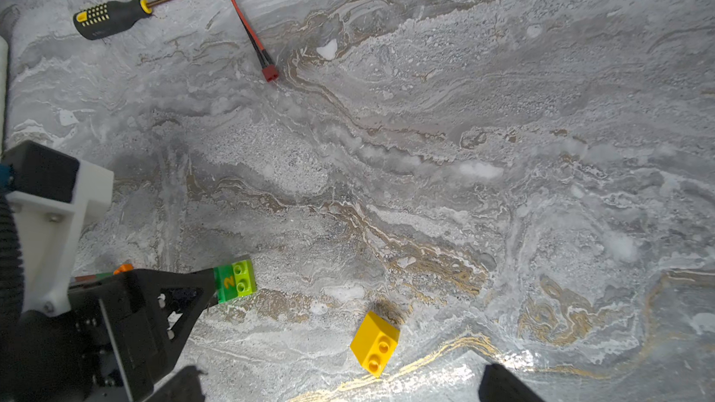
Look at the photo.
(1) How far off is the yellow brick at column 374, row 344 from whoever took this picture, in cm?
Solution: 23.1 cm
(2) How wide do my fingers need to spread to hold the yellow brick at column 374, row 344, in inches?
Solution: 1.4 in
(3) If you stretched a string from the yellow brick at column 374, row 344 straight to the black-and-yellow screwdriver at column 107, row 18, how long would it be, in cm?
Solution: 44.7 cm
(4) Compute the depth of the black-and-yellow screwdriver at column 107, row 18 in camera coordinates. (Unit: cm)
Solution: 33.8 cm
